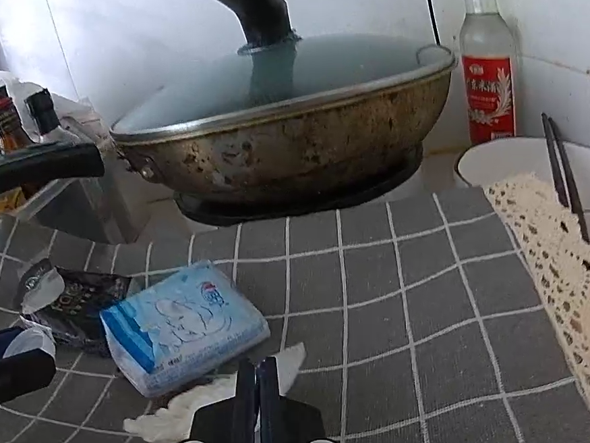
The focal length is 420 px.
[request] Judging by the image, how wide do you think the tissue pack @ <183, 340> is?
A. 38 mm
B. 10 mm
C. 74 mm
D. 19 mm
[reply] C
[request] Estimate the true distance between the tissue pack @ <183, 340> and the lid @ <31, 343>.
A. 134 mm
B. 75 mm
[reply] B
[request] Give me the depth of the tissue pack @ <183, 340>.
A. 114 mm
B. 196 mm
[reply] B
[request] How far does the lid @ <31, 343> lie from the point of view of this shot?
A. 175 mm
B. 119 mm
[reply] A
